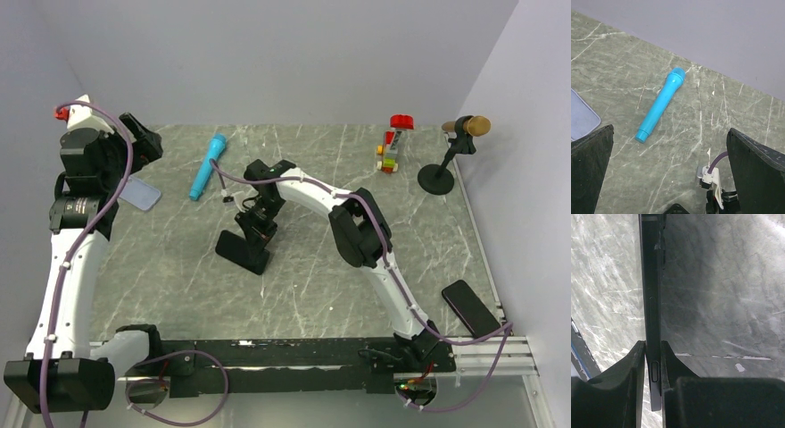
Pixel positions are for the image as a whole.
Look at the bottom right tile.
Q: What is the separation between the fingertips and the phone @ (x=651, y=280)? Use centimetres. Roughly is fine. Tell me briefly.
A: The separation between the fingertips and the phone @ (x=651, y=280) measures 6 cm.
